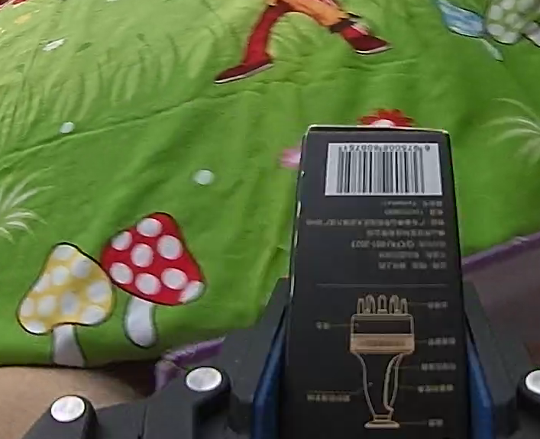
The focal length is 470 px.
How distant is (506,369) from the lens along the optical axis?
77 millimetres

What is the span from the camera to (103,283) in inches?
9.37

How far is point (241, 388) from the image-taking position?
8.3 centimetres

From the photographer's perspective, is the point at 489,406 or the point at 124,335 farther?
the point at 124,335

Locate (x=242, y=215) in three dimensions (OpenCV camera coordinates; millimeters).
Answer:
(-14, -2, 244)

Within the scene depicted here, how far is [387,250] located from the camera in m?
0.100

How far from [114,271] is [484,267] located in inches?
7.38

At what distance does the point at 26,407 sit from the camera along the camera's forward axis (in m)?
0.190

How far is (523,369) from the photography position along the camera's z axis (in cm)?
7.6

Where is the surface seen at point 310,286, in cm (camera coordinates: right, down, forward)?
(0.8, 1.4, 10.0)

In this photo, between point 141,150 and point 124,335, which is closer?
point 124,335

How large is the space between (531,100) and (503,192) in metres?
0.078

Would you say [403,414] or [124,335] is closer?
[403,414]

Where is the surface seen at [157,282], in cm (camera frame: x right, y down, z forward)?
(-5.8, 3.2, 23.4)

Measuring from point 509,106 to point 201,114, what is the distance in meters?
0.187

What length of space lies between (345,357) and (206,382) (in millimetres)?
28

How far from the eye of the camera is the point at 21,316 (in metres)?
0.236

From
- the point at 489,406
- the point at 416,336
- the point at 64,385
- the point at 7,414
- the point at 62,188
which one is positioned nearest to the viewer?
the point at 489,406

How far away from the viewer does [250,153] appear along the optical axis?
26.6cm

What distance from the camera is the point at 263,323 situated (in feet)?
0.330

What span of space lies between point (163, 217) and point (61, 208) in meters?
0.074

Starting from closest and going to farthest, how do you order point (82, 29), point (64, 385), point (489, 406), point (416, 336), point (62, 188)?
point (489, 406), point (416, 336), point (64, 385), point (62, 188), point (82, 29)
